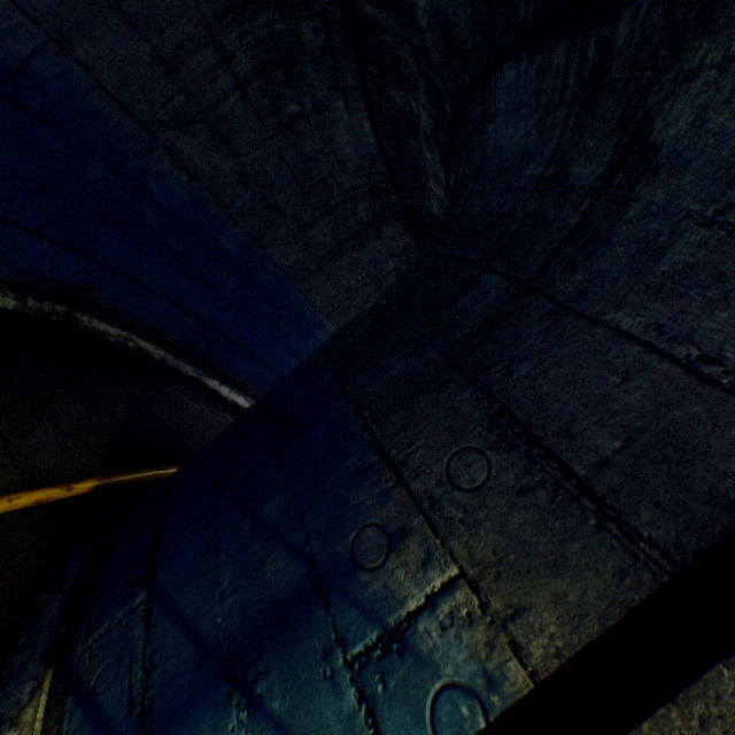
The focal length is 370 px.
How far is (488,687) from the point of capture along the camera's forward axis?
2.31ft

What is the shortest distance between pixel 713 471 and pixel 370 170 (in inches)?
136

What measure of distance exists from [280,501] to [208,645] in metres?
0.42

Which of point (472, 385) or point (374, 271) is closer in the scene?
point (472, 385)

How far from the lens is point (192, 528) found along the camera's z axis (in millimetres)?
1364

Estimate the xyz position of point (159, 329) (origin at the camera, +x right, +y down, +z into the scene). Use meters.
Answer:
(-2.07, -0.38, 3.65)

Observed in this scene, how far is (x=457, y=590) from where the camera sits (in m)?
0.81

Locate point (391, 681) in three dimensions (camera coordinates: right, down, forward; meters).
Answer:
(0.05, 0.67, 0.79)

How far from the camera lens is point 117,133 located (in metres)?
2.23

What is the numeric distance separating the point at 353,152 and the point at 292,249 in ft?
3.67

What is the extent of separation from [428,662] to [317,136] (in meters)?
3.50

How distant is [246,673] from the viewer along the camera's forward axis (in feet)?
3.10

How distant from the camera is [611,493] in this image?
0.77 meters

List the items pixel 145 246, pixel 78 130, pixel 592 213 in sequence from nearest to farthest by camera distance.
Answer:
pixel 592 213, pixel 78 130, pixel 145 246

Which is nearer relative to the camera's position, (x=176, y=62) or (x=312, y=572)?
(x=312, y=572)

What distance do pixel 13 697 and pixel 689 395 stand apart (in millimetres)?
2207

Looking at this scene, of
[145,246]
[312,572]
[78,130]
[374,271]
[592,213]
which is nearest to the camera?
[312,572]

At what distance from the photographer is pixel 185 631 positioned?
1106 millimetres

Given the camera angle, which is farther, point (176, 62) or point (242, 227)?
point (242, 227)

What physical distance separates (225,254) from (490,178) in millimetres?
2710

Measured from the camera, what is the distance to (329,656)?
871 millimetres

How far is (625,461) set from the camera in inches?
31.0

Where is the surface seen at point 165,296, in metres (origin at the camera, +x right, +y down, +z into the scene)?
(-1.89, -0.66, 3.45)
